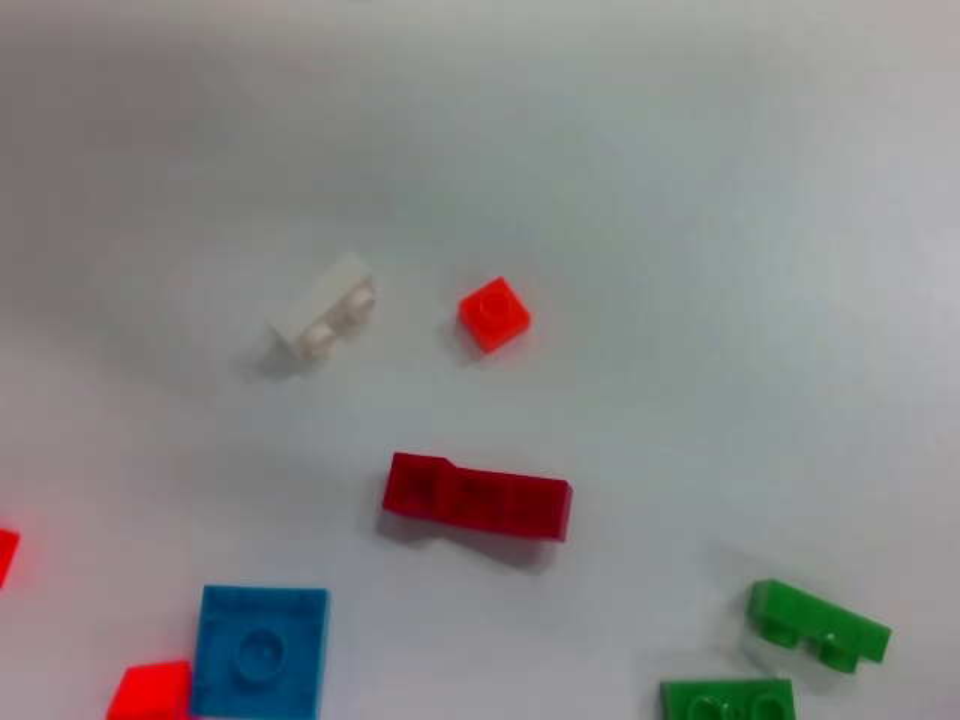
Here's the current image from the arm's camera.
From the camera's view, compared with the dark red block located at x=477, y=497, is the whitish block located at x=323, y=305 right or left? left
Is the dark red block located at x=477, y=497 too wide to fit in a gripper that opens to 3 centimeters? no
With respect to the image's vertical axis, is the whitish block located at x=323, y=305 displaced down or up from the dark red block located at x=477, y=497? up
